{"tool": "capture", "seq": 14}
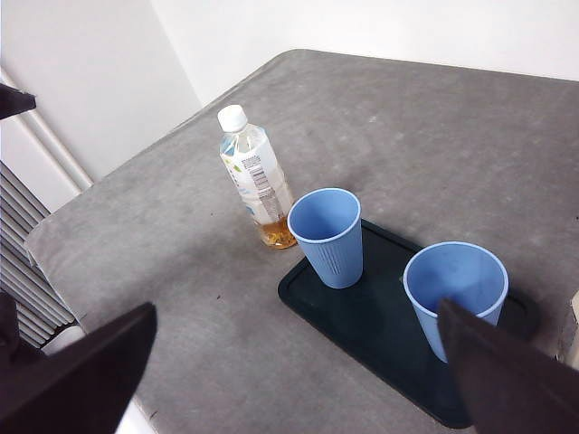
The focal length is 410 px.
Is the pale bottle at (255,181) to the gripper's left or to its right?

left

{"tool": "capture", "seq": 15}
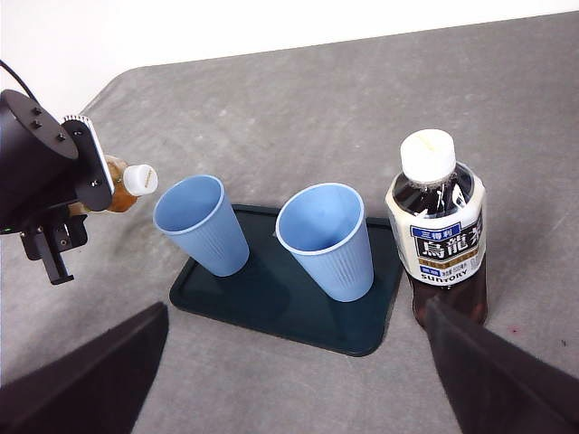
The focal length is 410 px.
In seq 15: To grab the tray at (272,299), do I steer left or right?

left

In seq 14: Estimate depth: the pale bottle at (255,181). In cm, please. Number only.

49

